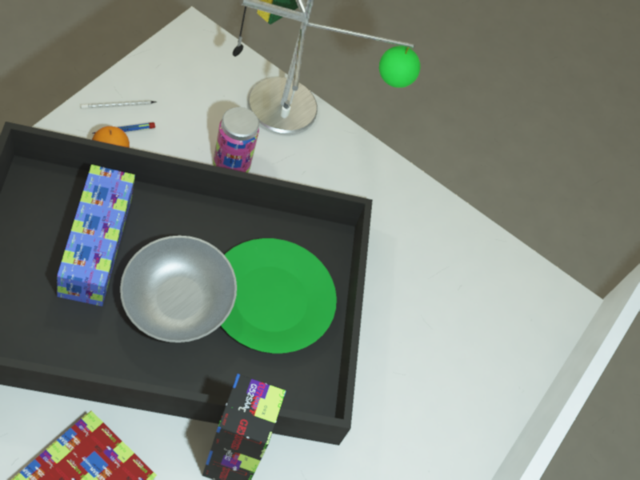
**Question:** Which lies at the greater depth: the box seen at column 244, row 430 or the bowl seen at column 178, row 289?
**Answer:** bowl

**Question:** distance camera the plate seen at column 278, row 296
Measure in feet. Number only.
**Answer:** 4.7

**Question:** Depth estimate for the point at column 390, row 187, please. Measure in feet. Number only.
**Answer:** 5.3

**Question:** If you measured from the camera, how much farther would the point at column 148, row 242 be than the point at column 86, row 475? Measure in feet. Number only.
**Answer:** 0.8

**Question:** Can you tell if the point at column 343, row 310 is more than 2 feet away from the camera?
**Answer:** yes

